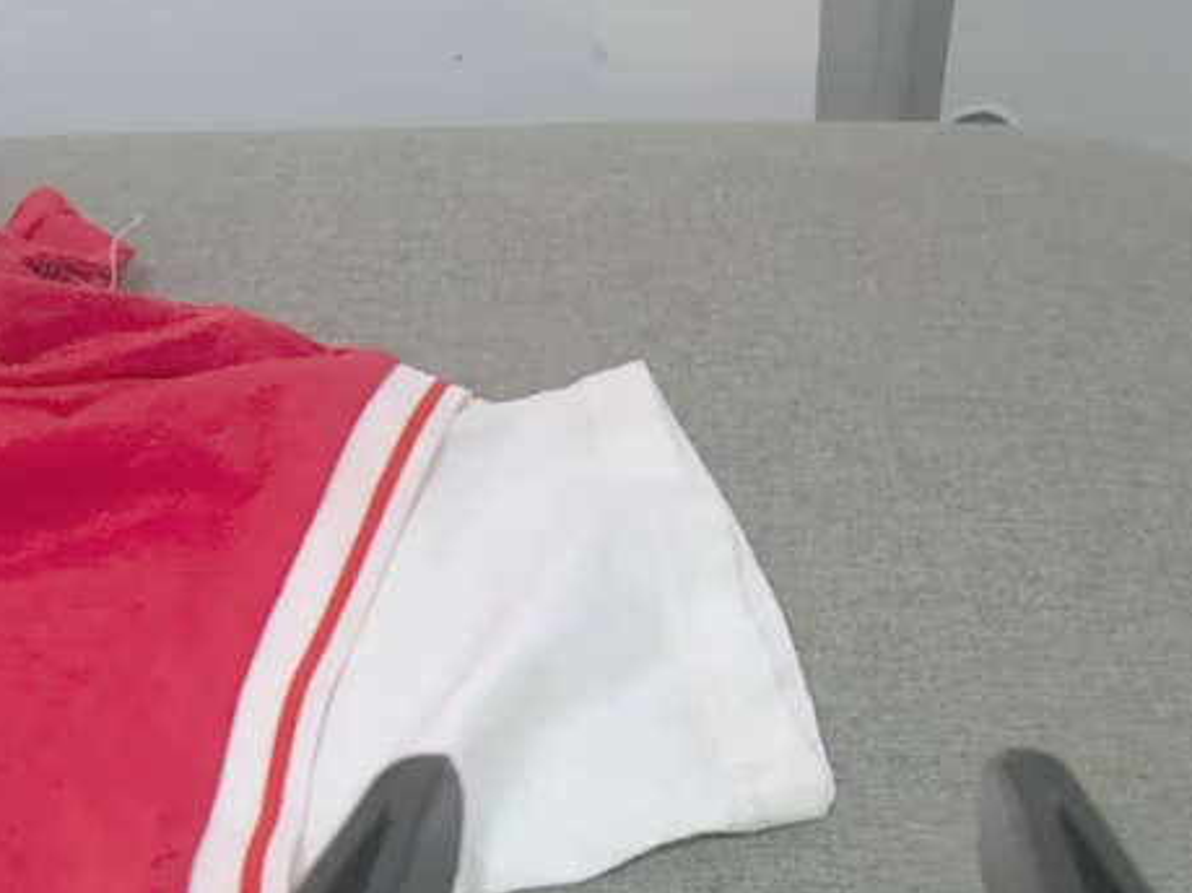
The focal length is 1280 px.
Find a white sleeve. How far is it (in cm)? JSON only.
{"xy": [570, 658], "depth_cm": 27.3}
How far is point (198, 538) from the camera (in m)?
0.294
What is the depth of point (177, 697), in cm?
26.5
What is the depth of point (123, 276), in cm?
37.7
